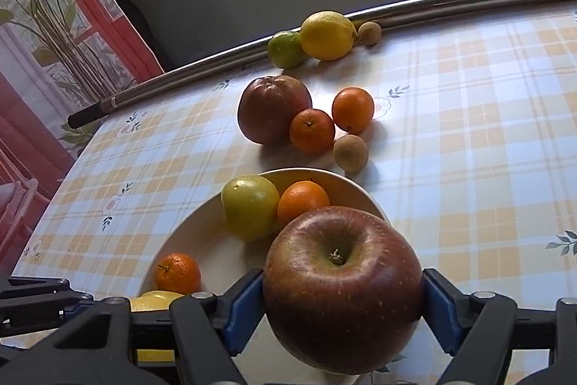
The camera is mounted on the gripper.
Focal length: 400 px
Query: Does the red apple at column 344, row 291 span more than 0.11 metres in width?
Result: No
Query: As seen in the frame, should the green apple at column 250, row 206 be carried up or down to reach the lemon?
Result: Up
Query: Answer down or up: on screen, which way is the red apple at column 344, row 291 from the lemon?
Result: Down
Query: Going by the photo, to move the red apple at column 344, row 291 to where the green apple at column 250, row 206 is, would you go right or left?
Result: Left
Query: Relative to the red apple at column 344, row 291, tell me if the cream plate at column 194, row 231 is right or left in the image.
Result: Left
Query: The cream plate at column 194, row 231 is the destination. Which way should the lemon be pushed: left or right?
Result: Left
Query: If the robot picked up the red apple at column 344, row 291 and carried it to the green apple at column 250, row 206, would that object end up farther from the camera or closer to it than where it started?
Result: Farther
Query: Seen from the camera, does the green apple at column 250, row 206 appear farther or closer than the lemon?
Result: Closer
